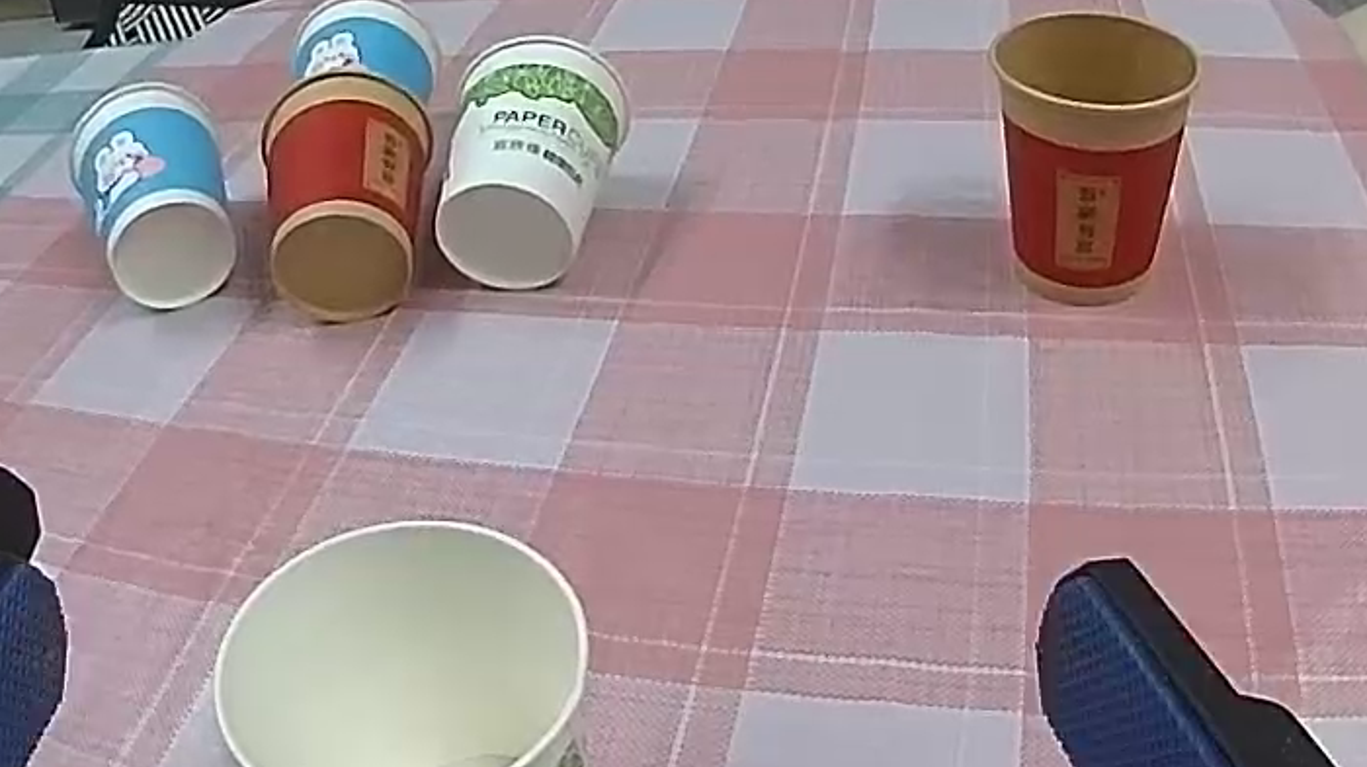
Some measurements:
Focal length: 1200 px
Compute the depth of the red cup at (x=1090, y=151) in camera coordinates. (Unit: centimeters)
35.9 cm or so.
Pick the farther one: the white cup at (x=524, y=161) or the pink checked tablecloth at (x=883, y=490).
I think the white cup.
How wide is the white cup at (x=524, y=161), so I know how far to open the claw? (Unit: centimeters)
The white cup at (x=524, y=161): about 6.3 cm.
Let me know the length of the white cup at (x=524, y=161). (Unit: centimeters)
Roughly 10.6 cm at its longest.
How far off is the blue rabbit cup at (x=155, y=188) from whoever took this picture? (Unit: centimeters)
Approximately 47.3 cm.
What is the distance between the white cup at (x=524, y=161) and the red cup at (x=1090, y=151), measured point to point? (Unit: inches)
About 8.0 in, straight-line.
